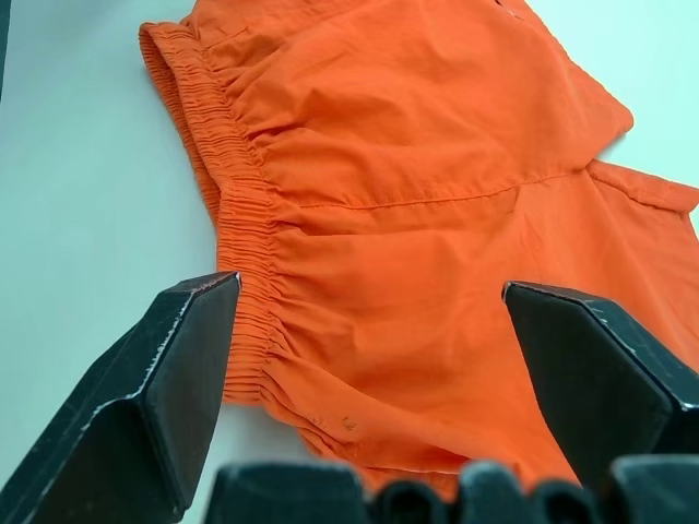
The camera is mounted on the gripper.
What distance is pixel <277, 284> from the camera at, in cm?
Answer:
approximately 19.4 centimetres
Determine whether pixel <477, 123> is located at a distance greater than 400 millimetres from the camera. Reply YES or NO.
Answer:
NO
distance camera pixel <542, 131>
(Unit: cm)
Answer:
approximately 28.7 centimetres
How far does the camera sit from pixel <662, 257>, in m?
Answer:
approximately 0.260 metres
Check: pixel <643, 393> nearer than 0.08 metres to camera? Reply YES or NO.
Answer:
YES
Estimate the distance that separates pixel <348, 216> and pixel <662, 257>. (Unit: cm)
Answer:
approximately 19.5 centimetres
